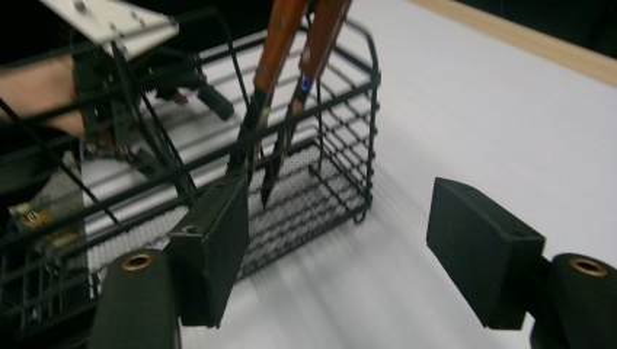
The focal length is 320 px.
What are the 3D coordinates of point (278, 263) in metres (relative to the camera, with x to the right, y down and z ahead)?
(-0.021, 0.065, 0.229)

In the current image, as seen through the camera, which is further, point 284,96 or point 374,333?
point 284,96

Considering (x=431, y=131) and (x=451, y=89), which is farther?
(x=451, y=89)

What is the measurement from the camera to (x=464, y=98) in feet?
1.083

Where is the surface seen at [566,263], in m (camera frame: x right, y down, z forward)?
(0.050, 0.017, 0.061)

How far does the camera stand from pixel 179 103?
339mm

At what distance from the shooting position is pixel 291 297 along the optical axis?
212 mm

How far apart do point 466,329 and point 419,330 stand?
0.027 meters

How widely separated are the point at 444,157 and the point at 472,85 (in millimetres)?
121

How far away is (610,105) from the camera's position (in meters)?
0.301

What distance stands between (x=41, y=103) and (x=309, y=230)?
9.77 inches

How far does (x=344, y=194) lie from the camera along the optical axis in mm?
261

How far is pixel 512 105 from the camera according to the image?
31.4cm

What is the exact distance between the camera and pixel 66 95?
0.268 meters

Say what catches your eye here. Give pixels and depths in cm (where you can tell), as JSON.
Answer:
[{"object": "utensils", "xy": [281, 44], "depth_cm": 16.8}, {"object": "basket", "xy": [342, 146]}]

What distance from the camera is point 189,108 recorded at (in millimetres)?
366

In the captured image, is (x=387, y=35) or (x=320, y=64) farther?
(x=387, y=35)

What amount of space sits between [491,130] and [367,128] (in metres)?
0.114
